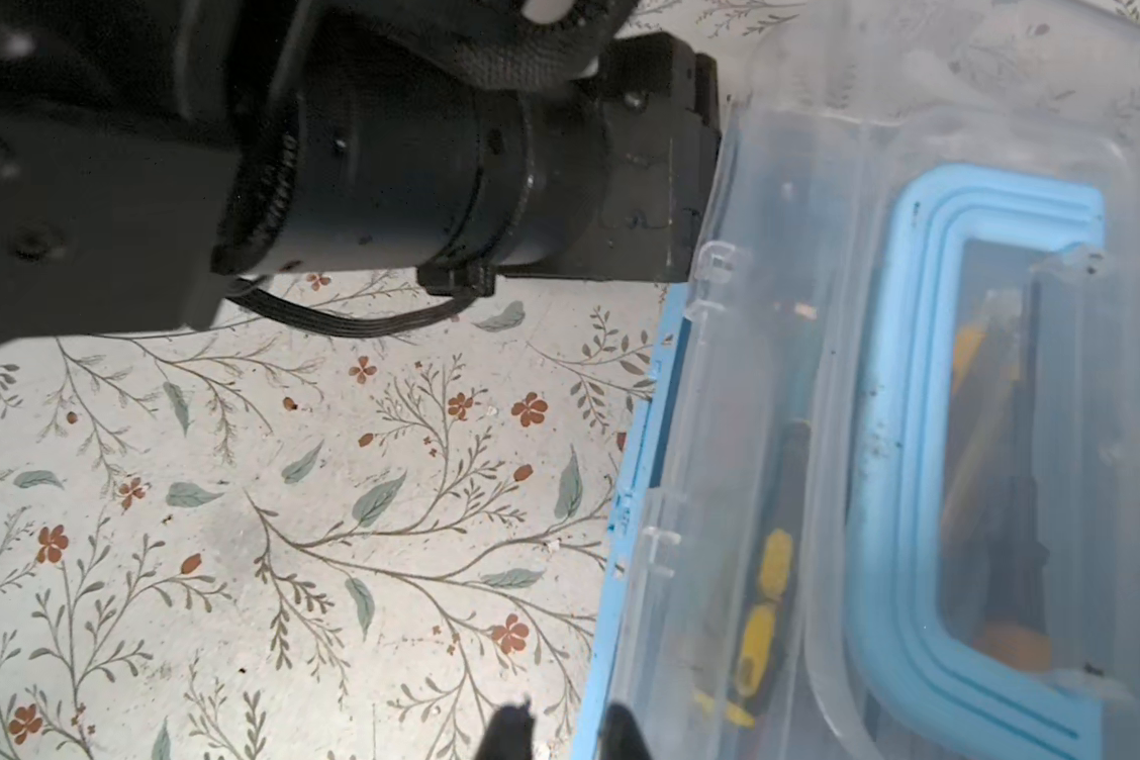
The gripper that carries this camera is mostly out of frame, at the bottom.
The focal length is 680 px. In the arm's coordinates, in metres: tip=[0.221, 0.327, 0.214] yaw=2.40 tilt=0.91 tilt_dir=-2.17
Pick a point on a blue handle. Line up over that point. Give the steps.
Blue handle: at (984, 196)
Spot straight below the gripper: (647, 709)
Offset right in the image ≈ 0.102 m
Offset up in the image ≈ 0.111 m
Image right, in the arm's axes = (cos(yaw), sin(yaw)) = (cos(2.40), sin(2.40)) = (-0.737, 0.675)
Image up, in the arm's axes = (-sin(yaw), cos(yaw)) = (-0.675, -0.737)
Move = offset right · image right + offset up · image up = 0.102 · (-0.737, 0.675) + 0.111 · (-0.675, -0.737) = (-0.150, -0.013) m
Goal = tip + move = (0.221, 0.327) + (-0.150, -0.013) = (0.071, 0.314) m
Length of the move = √((-0.150)² + (-0.013)²) = 0.151 m
Lined up before moving (within 0.02 m)? 0.151 ≥ 0.02, so no
